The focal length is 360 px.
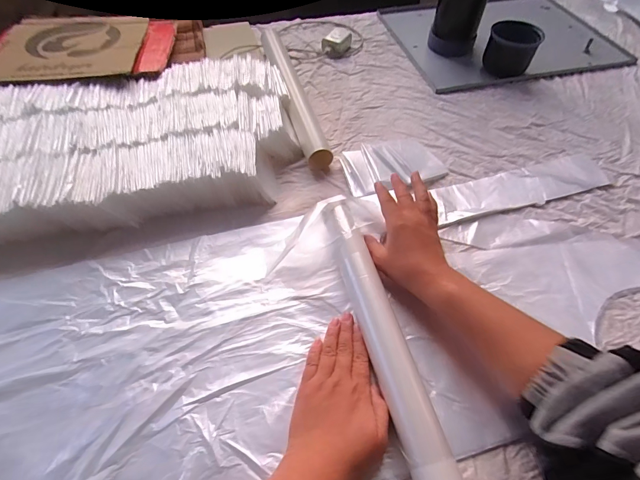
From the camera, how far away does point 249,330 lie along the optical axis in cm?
38.8

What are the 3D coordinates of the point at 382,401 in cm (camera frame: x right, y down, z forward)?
(5.8, 15.1, 33.2)

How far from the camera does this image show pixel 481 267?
16.92 inches

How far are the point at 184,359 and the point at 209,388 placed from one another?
0.040 m

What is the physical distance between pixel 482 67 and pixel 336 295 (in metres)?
0.578

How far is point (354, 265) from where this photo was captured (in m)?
0.404

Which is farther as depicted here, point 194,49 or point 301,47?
point 301,47

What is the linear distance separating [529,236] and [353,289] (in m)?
0.250

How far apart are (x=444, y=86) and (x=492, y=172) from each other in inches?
8.78

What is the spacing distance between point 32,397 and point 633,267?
2.189 feet

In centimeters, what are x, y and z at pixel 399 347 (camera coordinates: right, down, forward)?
(7.8, 10.6, 34.9)

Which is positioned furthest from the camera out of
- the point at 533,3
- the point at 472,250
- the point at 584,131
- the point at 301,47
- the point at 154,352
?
the point at 533,3

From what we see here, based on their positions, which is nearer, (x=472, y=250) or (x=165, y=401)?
(x=165, y=401)

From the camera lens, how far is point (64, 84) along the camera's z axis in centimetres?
54.2

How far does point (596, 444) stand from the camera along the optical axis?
23.3 cm

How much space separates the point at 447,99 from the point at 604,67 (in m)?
0.354

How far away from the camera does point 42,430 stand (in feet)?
1.057

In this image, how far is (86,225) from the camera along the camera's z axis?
454mm

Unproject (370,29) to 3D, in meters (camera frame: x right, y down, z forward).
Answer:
(0.112, -0.468, 0.792)

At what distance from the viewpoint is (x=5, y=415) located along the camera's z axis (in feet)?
1.073

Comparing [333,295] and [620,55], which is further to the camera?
[620,55]

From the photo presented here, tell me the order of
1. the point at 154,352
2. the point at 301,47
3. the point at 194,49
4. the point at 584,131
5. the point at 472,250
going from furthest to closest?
the point at 301,47, the point at 194,49, the point at 584,131, the point at 472,250, the point at 154,352

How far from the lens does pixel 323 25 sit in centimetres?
80.8
